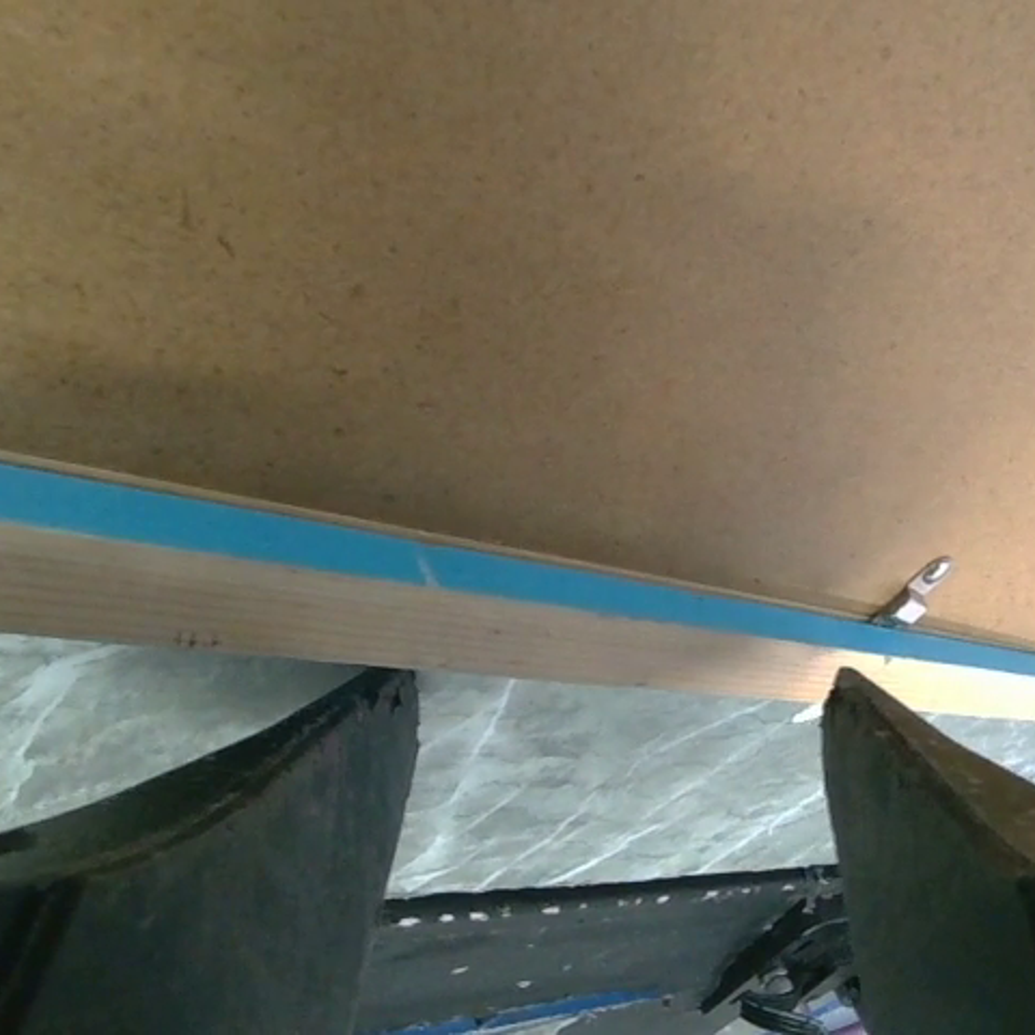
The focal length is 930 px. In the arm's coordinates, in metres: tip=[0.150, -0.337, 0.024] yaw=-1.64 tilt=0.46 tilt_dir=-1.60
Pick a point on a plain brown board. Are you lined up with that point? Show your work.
Plain brown board: pixel (768, 300)
Where the gripper would land: (601, 627)
Error right in the image ≈ 0.029 m
Error up in the image ≈ 0.049 m
Image right, in the arm's axes = (cos(yaw), sin(yaw)) = (cos(-1.64), sin(-1.64)) = (-0.069, -0.998)
Image up, in the arm's axes = (-sin(yaw), cos(yaw)) = (0.998, -0.069)
Move = error right · image right + error up · image up = 0.029 · (-0.069, -0.998) + 0.049 · (0.998, -0.069) = (0.047, -0.032) m
Goal = tip + move = (0.150, -0.337) + (0.047, -0.032) = (0.197, -0.369) m
Distance to move = √(0.047² + (-0.032)²) = 0.057 m
Lined up (within 0.02 m)? 0.057 ≥ 0.02, so no
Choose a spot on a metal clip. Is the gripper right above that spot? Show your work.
Metal clip: pixel (902, 613)
Where the gripper would land: (601, 627)
Error right in the image ≈ 0.068 m
Error up in the image ≈ -0.038 m
Image right, in the arm's axes = (cos(yaw), sin(yaw)) = (cos(-1.64), sin(-1.64)) = (-0.069, -0.998)
Image up, in the arm's axes = (-sin(yaw), cos(yaw)) = (0.998, -0.069)
Move = error right · image right + error up · image up = 0.068 · (-0.069, -0.998) + (-0.038) · (0.998, -0.069) = (-0.043, -0.065) m
Goal = tip + move = (0.150, -0.337) + (-0.043, -0.065) = (0.107, -0.402) m
Distance to move = √((-0.043)² + (-0.065)²) = 0.078 m
Lined up (within 0.02 m)? 0.078 ≥ 0.02, so no
